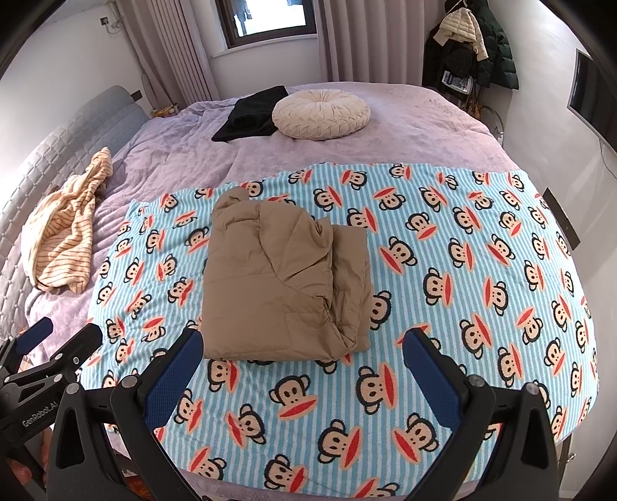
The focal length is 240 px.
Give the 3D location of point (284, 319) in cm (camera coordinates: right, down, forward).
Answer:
(-2.6, 8.1, 33.3)

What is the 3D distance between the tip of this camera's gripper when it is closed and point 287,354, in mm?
205

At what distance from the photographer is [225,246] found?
1.372 ft

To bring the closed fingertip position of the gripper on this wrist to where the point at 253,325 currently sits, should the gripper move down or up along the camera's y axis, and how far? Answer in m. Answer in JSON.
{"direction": "down", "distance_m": 0.055}

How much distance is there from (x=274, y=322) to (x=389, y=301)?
226mm

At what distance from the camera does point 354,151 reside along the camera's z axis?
2.255 feet

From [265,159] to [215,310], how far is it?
22.16 inches

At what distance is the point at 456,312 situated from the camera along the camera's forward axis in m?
0.379

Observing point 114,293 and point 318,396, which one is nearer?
point 318,396

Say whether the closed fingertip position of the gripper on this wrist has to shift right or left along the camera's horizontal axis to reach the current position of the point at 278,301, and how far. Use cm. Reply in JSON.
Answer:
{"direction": "left", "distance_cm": 3.6}

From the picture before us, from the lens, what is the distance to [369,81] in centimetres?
137.4

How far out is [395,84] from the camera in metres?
1.058

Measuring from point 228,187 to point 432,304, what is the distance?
0.601 meters

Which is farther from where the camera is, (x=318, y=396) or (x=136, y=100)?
(x=136, y=100)

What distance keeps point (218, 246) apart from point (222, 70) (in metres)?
1.830

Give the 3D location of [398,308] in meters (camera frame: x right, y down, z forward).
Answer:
(0.179, 0.086, 0.412)

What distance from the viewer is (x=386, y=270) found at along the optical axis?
1.508 ft

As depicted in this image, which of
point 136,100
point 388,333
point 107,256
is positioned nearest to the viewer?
point 388,333

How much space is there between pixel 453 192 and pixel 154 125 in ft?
5.253

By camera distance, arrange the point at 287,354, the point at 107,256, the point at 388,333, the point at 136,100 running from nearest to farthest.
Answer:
the point at 287,354
the point at 388,333
the point at 107,256
the point at 136,100

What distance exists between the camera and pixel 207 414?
34.2 centimetres

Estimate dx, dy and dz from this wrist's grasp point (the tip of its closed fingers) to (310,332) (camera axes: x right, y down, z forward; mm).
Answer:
(10, 61, 197)

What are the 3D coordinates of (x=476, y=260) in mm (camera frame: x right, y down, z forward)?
(393, -5, 431)

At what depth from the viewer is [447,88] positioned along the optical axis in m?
1.168

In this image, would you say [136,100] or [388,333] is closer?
[388,333]

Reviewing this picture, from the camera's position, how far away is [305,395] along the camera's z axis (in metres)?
0.350

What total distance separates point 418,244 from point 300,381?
37.4cm
